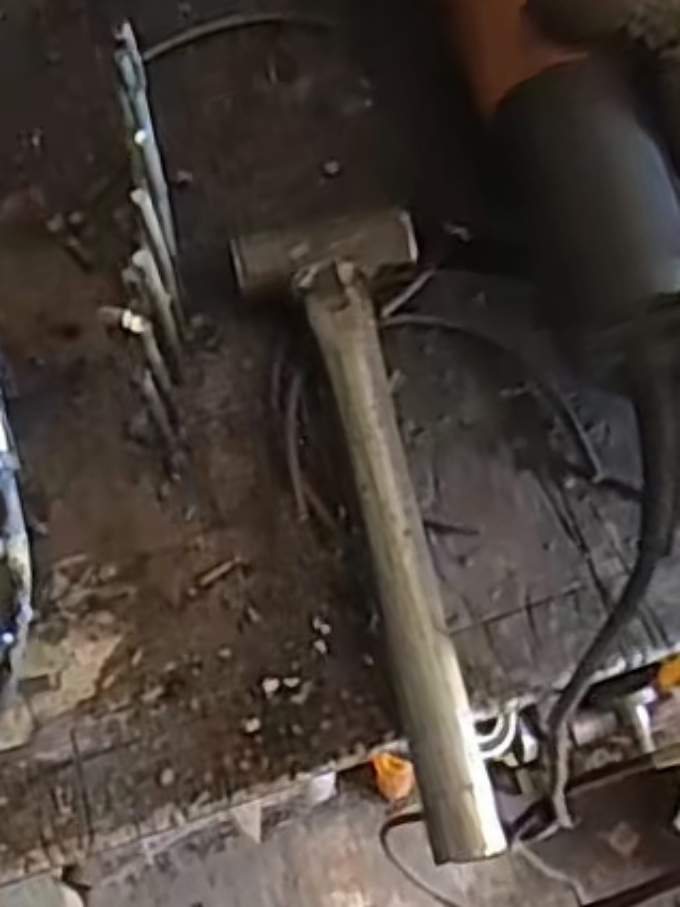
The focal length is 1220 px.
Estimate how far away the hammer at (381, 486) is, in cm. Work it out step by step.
Edge pixels: (334, 215), (437, 863)
Real span across the view ≈ 23.8 cm
Span in the image = √((437 - 334)² + (863 - 215)²) = 656 px
Depth = focal length · real span / span in the image = 1220 · 23.8 / 656 = 44.3 cm
